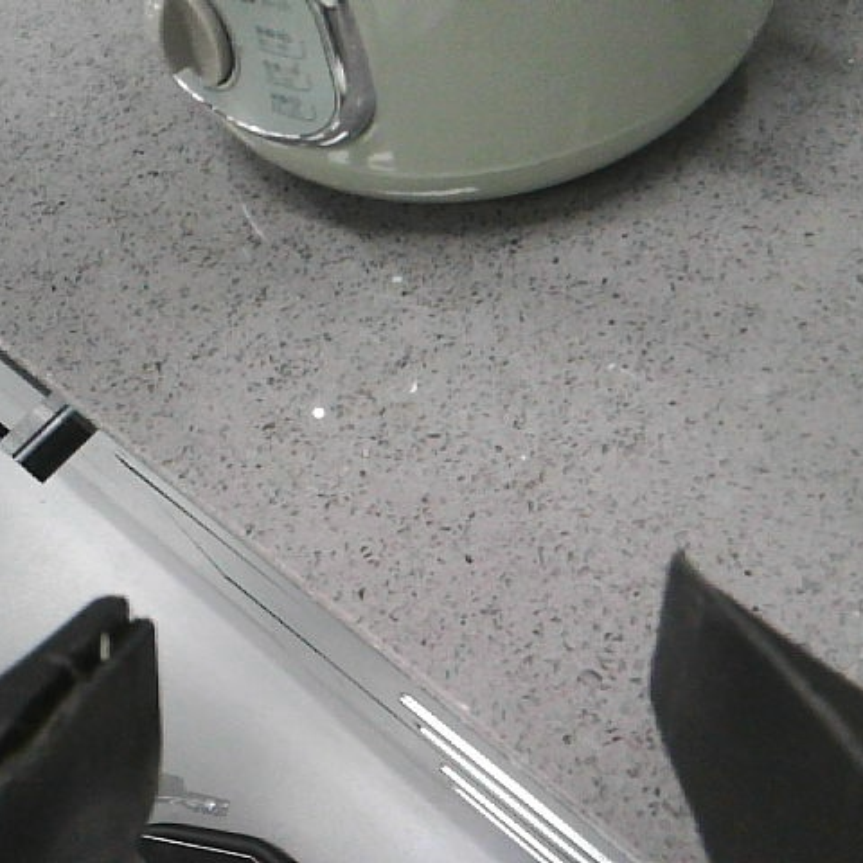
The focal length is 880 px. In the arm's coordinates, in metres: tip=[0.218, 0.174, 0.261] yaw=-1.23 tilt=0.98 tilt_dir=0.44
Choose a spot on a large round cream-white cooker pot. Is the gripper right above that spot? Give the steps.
Large round cream-white cooker pot: pixel (414, 99)
Where the gripper would land: (488, 845)
Offset right in the image ≈ -0.003 m
Offset up in the image ≈ 0.208 m
Image right, in the arm's axes = (cos(yaw), sin(yaw)) = (cos(-1.23), sin(-1.23)) = (0.334, -0.942)
Image up, in the arm's axes = (-sin(yaw), cos(yaw)) = (0.942, 0.334)
Move = offset right * image right + offset up * image up = -0.003 * (0.334, -0.942) + 0.208 * (0.942, 0.334) = (0.195, 0.072) m
Target = tip + move = (0.218, 0.174) + (0.195, 0.072) = (0.413, 0.246) m
Length of the move = sqrt(0.195^2 + 0.072^2) = 0.208 m
Lined up (within 0.02 m)? 0.208 >= 0.02, so no
